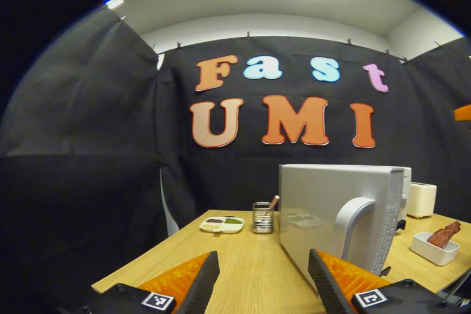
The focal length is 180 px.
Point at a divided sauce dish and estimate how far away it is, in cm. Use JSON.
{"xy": [222, 224], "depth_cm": 64.6}
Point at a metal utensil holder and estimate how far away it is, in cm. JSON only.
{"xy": [263, 219], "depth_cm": 64.1}
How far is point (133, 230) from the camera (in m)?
0.684
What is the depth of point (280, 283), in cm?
30.2
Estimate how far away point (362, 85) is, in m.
0.861
